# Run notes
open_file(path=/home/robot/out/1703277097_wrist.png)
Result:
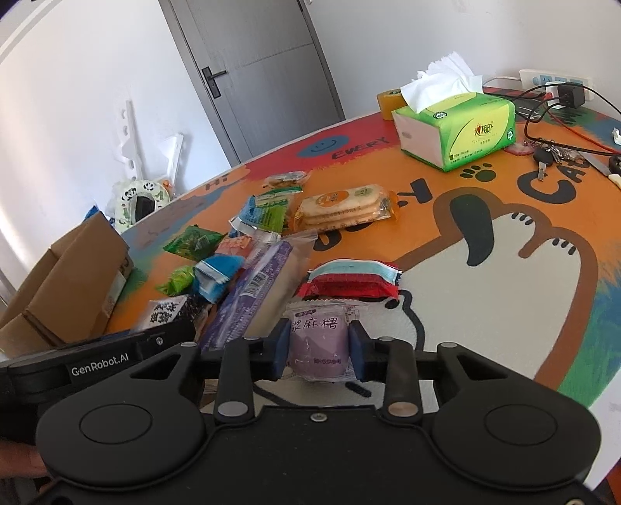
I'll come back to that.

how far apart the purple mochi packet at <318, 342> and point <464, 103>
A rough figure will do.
29 cm
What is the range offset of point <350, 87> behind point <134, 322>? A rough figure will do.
127 cm
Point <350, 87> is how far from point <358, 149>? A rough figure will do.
140 cm
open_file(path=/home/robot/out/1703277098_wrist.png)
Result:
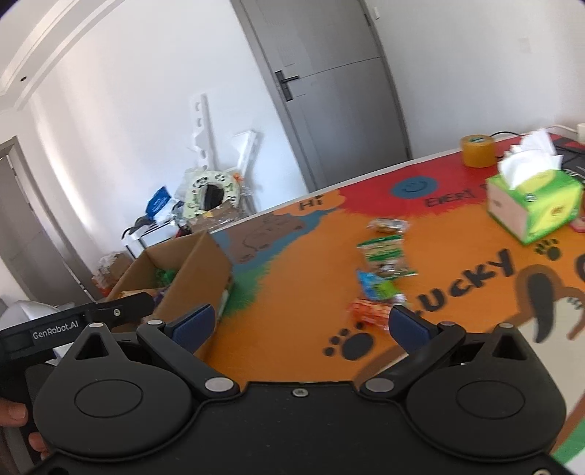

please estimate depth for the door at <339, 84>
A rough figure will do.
165 cm
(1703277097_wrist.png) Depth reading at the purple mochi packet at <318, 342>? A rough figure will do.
12 cm
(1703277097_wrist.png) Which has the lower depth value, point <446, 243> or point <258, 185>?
point <446, 243>
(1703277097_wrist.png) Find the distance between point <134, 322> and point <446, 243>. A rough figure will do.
31 cm
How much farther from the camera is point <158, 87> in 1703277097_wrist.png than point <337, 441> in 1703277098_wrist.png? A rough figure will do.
135 cm
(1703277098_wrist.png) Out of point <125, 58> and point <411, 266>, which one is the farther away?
point <125, 58>
